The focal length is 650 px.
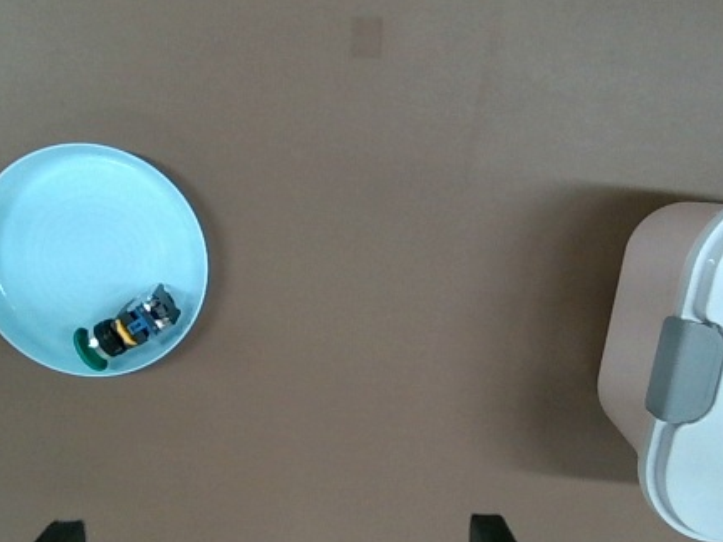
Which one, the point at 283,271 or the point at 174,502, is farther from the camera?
the point at 174,502

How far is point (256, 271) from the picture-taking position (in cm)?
52.1

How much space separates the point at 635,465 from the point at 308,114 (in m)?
0.416

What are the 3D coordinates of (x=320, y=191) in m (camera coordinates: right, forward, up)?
(-0.033, 0.512, 0.062)

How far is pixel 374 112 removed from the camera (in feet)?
1.651

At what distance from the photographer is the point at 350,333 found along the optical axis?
1.765 feet

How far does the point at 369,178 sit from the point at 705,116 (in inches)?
10.56

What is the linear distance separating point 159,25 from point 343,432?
0.358m

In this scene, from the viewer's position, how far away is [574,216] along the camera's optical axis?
533mm

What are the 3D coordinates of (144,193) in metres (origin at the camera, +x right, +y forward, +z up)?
(-0.170, 0.499, 0.061)

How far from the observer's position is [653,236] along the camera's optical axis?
473 millimetres

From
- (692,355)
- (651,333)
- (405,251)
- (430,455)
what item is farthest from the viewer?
(430,455)

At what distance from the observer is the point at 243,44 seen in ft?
1.590

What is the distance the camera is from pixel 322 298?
530mm

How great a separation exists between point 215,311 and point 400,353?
15.8cm

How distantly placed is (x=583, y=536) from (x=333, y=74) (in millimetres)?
461

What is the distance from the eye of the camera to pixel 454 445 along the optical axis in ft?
1.858

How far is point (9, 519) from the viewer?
0.549m

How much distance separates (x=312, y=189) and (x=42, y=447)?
32.0 centimetres

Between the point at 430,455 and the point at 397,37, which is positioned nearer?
the point at 397,37

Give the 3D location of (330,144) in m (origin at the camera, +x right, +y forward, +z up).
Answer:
(-0.025, 0.505, 0.098)

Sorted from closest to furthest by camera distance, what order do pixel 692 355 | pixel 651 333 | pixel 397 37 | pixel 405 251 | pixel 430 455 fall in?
1. pixel 692 355
2. pixel 651 333
3. pixel 397 37
4. pixel 405 251
5. pixel 430 455
